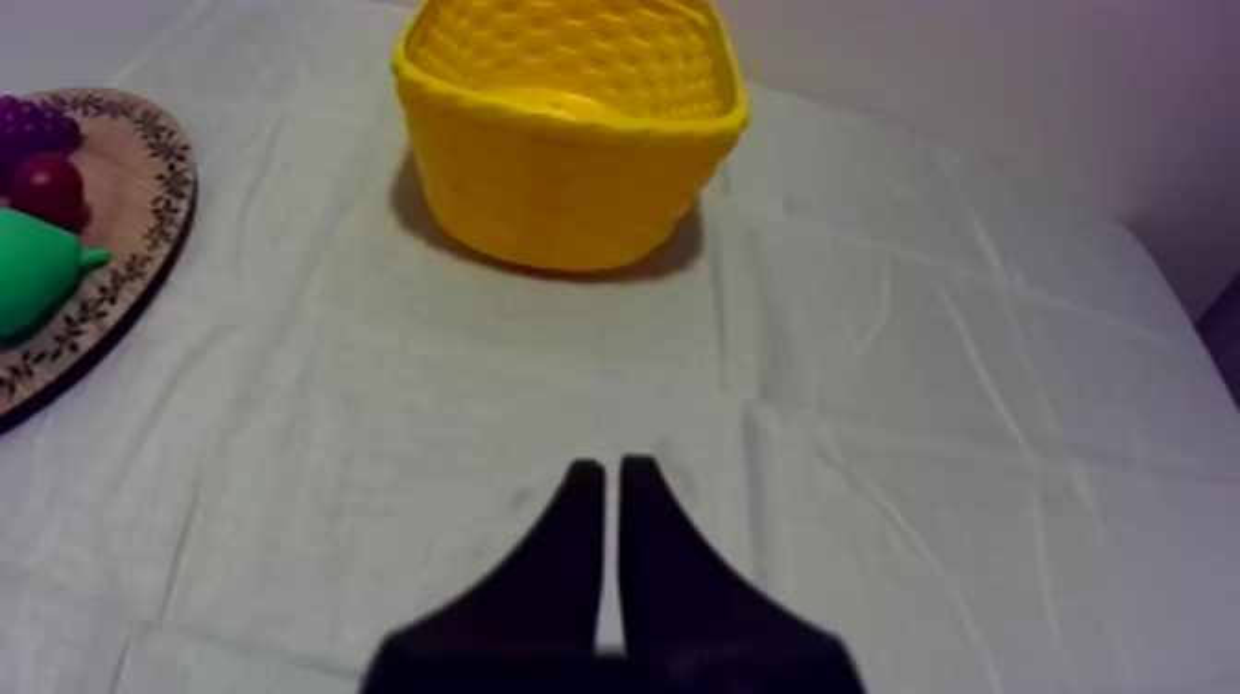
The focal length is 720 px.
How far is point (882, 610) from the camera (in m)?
0.292
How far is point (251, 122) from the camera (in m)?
0.402
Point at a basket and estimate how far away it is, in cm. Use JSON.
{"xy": [569, 137], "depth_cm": 29.7}
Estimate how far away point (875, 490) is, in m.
0.338
